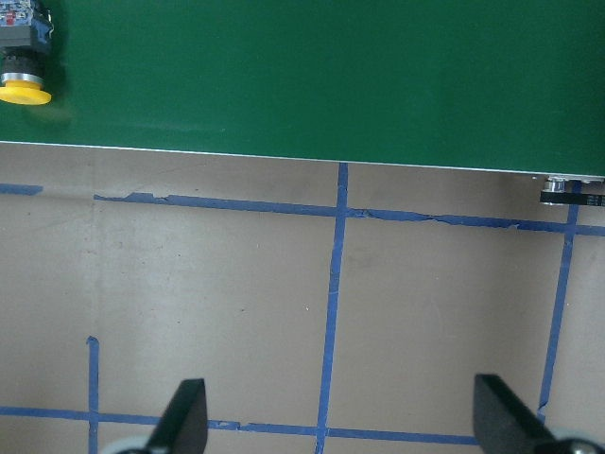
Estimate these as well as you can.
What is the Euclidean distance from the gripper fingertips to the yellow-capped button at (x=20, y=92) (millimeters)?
336 mm.

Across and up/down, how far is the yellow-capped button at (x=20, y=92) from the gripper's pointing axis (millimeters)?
Left: 233 mm; up: 142 mm.

